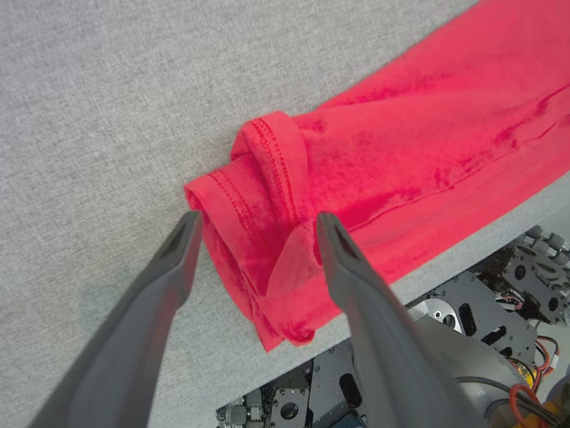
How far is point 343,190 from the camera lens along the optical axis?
0.170 meters

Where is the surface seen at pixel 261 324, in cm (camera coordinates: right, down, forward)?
(-1.4, 6.5, 17.2)

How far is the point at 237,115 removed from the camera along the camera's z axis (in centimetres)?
15.4

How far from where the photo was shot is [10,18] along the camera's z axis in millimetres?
115

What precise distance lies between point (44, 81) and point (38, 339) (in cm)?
13.6

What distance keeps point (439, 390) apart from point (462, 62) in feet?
0.644

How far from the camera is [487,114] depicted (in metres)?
0.189

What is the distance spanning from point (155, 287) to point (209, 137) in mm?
102

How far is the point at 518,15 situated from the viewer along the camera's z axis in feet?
0.631

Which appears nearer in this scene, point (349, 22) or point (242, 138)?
point (242, 138)

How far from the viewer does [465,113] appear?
0.182 m

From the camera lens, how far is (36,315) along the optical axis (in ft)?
0.455

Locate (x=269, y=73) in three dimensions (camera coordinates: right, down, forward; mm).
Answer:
(-8, -78, 156)

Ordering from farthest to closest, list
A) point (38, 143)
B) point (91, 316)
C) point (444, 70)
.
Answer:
1. point (444, 70)
2. point (91, 316)
3. point (38, 143)

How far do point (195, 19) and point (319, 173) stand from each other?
104mm

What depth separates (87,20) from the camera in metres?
0.126

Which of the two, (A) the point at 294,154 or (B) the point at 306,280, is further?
(B) the point at 306,280

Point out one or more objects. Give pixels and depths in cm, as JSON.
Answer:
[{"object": "bunched red hem", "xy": [263, 178], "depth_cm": 14.0}]
